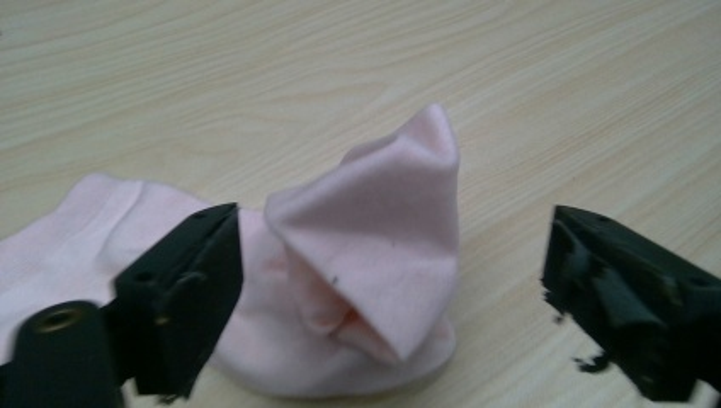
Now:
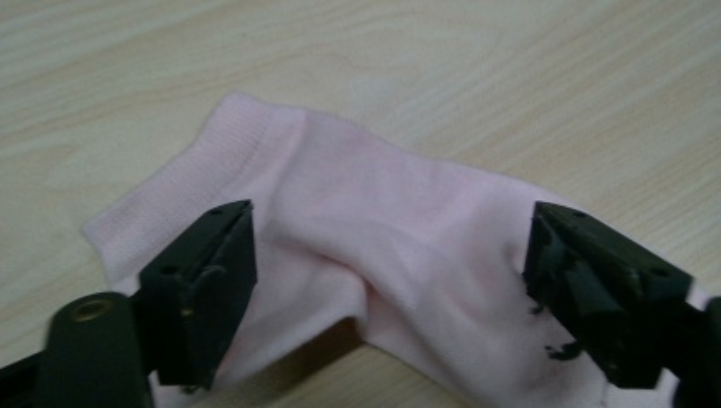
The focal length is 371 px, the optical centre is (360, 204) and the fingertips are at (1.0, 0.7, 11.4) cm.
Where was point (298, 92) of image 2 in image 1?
[149, 171]
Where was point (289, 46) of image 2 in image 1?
[149, 140]
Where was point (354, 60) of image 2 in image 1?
[193, 148]
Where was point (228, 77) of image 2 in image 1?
[100, 163]
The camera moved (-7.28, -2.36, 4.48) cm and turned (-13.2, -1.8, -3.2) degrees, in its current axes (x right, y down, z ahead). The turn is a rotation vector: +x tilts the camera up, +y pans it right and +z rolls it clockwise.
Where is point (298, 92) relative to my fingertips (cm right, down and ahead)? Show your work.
In image 1: (149, 171)
Lens distortion: small
Without the rotation = (149, 171) rotated by (13.2, 1.8, 3.2) degrees = (158, 71)
Shift in x = 158 - 298 = -140 px
Pixels from centre = 158 - 360 = -202 px
Depth = (focal length × move right - pixels from centre × move ahead) / shift = (371 × (-7.28) - (-202) × 4.48) / (-140) = (-2700.88 - (-904.96)) / (-140) = -1795.92 / (-140) = 12.8 cm
Right of the camera = (x - centre x) × depth / focal length = (298 - 360) × 12.8 / 371 = -2.1 cm
Down from the camera = (y - centre y) × depth / focal length = (92 - 204) × 12.8 / 371 = -3.9 cm
From the fingertips = (right, down, depth) - fingertips = (-2.1, -3.9, 12.8) - (1.0, 0.7, 11.4) = (-3.1, -4.6, 1.4) cm
If I closed now, would that point be between the fingertips? no
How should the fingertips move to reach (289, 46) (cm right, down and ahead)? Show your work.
In image 1: (149, 140)
Lens distortion: small
Without the rotation = (149, 140) rotated by (13.2, 1.8, 3.2) degrees = (156, 36)
Shift in x = 156 - 289 = -133 px
Pixels from centre = 156 - 360 = -204 px
Depth = (focal length × move right - pixels from centre × move ahead) / shift = (371 × (-7.28) - (-204) × 4.48) / (-133) = (-2700.88 - (-913.92)) / (-133) = -1786.96 / (-133) = 13.4 cm
Right of the camera = (x - centre x) × depth / focal length = (289 - 360) × 13.4 / 371 = -2.6 cm
Down from the camera = (y - centre y) × depth / focal length = (46 - 204) × 13.4 / 371 = -5.7 cm
From the fingertips = (right, down, depth) - fingertips = (-2.6, -5.7, 13.4) - (1.0, 0.7, 11.4) = (-3.6, -6.4, 2.0) cm
If I closed now, would that point be between the fingertips? no
